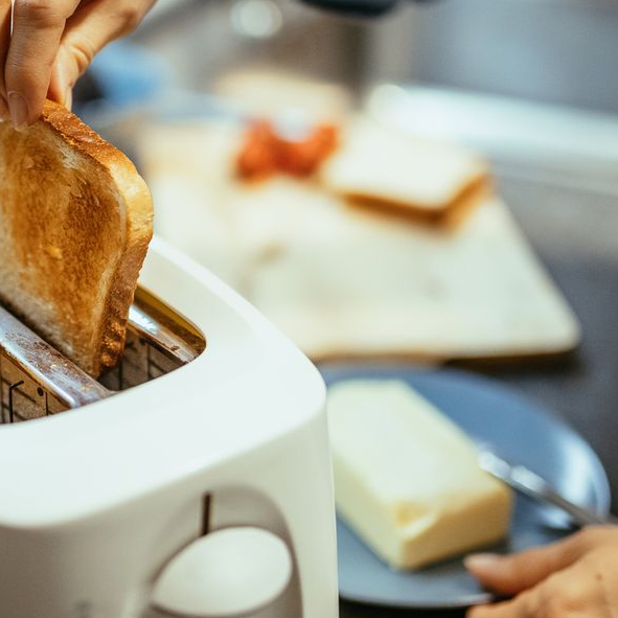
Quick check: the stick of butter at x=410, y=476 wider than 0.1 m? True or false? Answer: false
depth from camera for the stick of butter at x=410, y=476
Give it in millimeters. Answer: It's roughly 785 mm from the lens.
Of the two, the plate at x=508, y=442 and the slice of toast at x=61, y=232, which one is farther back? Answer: The plate, I'd say.
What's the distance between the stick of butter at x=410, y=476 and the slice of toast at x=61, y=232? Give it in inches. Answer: Estimated: 8.5 in.
